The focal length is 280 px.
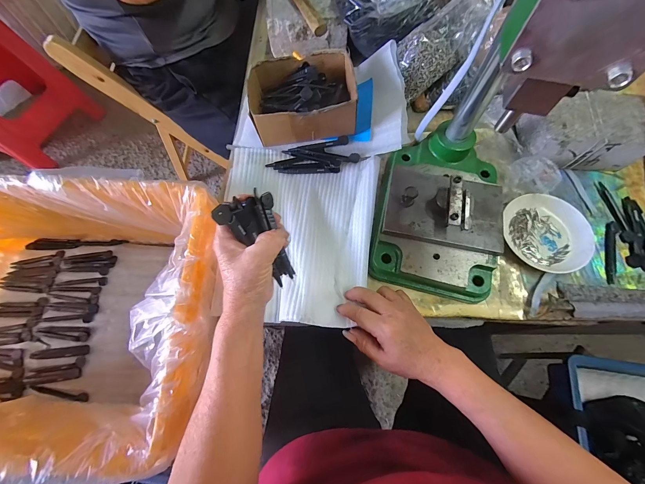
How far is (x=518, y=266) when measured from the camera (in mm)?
385

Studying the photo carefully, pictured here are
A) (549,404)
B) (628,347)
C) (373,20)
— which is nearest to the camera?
(373,20)

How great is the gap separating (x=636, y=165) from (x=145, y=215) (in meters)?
0.770

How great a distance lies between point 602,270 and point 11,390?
936 millimetres

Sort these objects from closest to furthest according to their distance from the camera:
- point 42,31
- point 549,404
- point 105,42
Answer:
point 549,404 < point 105,42 < point 42,31

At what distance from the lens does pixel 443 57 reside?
0.439m

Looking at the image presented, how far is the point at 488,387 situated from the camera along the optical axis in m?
0.281

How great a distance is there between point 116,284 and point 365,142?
531 millimetres

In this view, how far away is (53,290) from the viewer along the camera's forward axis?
1.731ft

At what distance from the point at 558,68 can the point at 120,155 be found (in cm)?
131.2

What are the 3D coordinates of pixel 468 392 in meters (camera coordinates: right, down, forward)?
(0.147, 0.151, 0.281)

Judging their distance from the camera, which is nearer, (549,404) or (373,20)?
(373,20)

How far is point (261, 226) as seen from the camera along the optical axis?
279 millimetres

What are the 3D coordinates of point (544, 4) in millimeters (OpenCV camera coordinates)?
(118, -126, 149)

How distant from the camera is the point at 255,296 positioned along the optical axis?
0.878 feet

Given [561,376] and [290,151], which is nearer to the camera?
[290,151]

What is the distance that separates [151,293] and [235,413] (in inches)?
8.96

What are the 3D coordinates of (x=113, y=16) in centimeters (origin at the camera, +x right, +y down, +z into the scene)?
(-39.7, -42.7, 52.9)

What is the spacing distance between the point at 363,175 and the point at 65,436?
49.3 centimetres

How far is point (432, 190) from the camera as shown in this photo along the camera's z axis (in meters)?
0.383

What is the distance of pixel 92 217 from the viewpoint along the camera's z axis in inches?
17.89

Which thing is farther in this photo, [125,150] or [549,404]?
[125,150]

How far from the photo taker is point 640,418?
0.457 m
